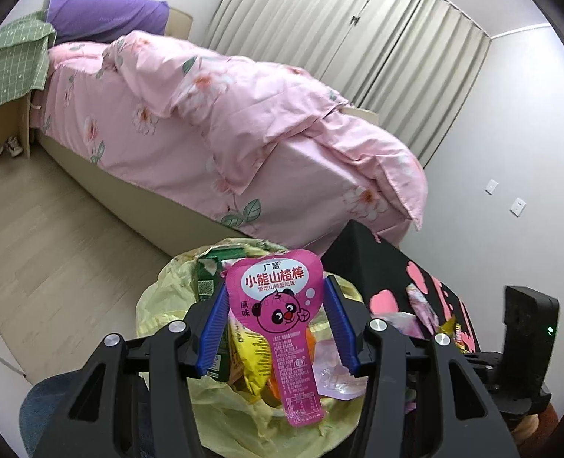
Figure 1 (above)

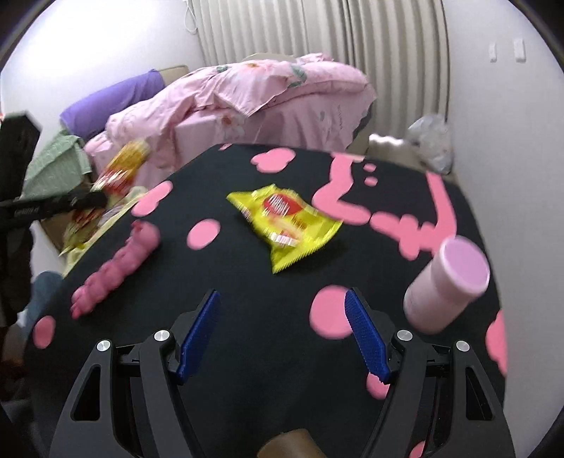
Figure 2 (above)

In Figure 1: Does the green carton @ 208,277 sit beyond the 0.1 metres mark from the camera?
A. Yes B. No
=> A
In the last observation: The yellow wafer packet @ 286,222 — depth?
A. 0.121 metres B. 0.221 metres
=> B
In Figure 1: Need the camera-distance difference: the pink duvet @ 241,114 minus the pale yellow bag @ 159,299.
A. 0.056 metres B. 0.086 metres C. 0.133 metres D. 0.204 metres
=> D
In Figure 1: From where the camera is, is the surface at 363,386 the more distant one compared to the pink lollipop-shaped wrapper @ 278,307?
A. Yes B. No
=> A
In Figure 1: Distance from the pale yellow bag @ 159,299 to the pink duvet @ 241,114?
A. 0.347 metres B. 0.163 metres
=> A
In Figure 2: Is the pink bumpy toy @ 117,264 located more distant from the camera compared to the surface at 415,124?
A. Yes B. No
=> B
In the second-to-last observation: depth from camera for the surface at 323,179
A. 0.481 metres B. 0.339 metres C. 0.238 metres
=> A
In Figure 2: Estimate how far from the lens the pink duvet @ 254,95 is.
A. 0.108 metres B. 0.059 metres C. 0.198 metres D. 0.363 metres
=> D
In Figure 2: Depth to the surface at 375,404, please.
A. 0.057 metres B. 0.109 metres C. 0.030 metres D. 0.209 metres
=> B
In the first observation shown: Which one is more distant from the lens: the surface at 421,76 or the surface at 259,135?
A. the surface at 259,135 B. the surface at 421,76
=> B
